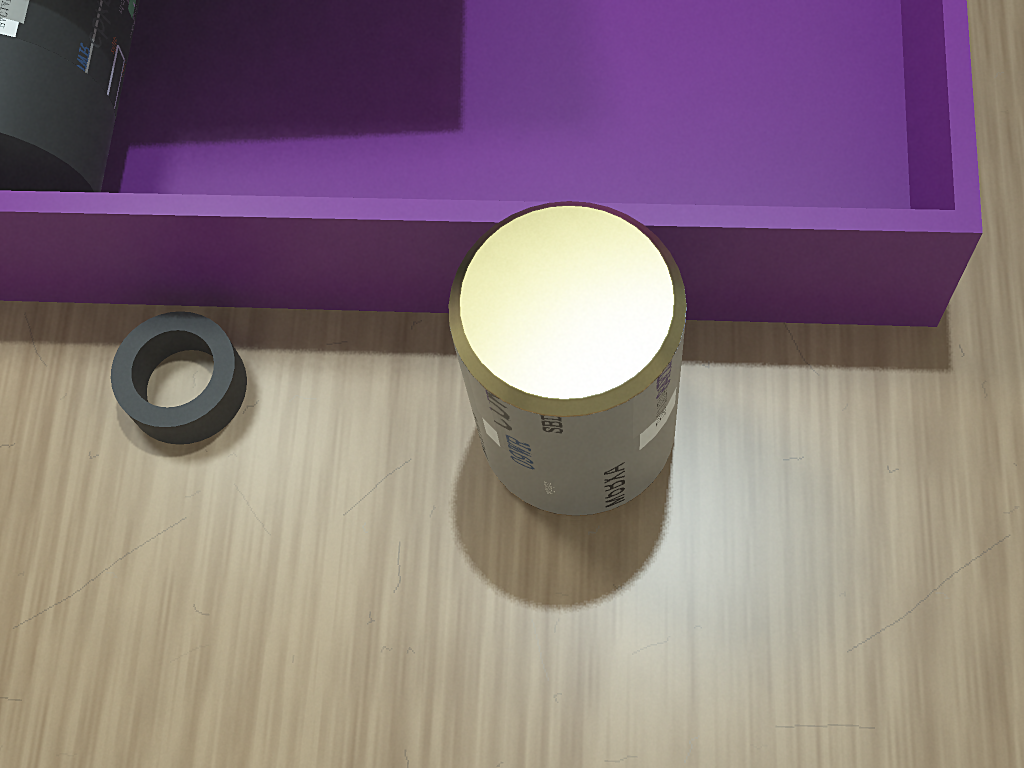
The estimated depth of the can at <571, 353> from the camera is 42.7 centimetres.
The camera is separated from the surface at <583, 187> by 57.1 centimetres.
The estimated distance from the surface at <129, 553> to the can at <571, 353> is 20.5 centimetres.
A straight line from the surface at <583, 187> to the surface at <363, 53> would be 11.7 centimetres long.
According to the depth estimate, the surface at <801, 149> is 57.0 centimetres from the camera.
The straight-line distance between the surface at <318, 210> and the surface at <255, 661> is 16.4 centimetres.
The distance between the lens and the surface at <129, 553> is 52.9 centimetres.
